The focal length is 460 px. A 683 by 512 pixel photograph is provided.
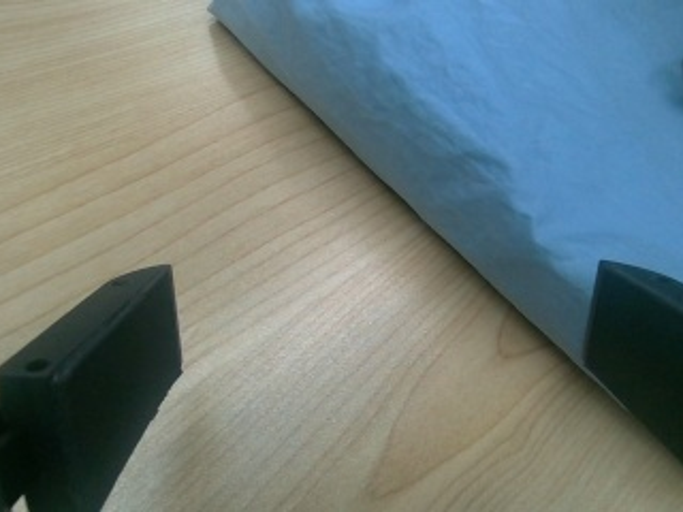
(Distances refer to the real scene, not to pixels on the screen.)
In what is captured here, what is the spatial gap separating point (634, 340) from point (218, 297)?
0.340 ft

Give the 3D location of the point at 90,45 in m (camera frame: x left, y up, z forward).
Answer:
(0.100, 0.084, 0.182)

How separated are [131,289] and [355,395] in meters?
0.07

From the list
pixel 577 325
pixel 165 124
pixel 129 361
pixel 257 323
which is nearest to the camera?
pixel 129 361

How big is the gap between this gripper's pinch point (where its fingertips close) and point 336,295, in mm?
31

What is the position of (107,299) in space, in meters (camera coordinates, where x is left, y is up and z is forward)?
(0.039, -0.007, 0.077)

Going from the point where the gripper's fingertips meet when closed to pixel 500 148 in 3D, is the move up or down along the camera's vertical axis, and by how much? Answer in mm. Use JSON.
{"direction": "up", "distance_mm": 38}

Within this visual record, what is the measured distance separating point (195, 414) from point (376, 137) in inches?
3.86

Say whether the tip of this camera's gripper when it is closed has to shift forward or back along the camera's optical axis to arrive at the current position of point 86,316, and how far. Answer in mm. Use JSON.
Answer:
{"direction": "back", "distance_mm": 42}

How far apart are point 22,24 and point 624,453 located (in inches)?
10.29

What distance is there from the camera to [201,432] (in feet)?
0.39

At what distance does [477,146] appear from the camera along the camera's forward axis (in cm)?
13.1

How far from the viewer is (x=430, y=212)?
148mm

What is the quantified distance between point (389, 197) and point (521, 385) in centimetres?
7.5

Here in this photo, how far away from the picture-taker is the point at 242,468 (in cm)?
11.5

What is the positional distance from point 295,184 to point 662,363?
11.8 cm

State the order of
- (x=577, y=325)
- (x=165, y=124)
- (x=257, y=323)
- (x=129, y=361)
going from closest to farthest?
1. (x=129, y=361)
2. (x=577, y=325)
3. (x=257, y=323)
4. (x=165, y=124)

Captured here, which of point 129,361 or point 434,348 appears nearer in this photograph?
point 129,361

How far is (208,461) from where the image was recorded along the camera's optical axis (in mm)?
114

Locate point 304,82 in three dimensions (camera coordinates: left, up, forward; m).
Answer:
(0.013, 0.061, 0.163)

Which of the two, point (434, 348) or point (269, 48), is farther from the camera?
point (269, 48)

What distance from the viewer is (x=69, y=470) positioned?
6.1 cm

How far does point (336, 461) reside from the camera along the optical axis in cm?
11.9

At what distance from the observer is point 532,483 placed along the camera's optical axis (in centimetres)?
12.3

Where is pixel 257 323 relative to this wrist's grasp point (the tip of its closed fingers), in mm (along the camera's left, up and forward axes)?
(32, -12, 21)

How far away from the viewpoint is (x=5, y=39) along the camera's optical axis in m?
0.18

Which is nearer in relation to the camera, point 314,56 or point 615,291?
point 615,291
